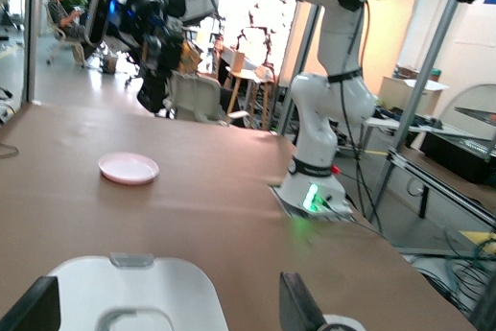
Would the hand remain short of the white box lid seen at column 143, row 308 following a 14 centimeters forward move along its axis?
yep

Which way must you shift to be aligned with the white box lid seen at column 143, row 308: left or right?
left

